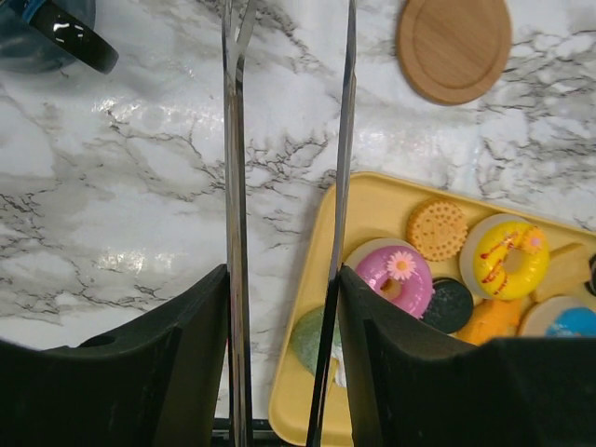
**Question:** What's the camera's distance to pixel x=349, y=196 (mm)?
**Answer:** 270 millimeters

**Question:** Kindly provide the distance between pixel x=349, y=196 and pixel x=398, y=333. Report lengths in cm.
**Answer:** 19.7 centimeters

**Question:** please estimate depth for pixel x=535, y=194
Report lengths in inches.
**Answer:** 11.9 inches

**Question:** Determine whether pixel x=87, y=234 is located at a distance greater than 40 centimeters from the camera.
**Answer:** no

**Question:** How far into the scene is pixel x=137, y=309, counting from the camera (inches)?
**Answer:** 10.3 inches

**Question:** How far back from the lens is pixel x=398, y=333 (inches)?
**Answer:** 3.1 inches

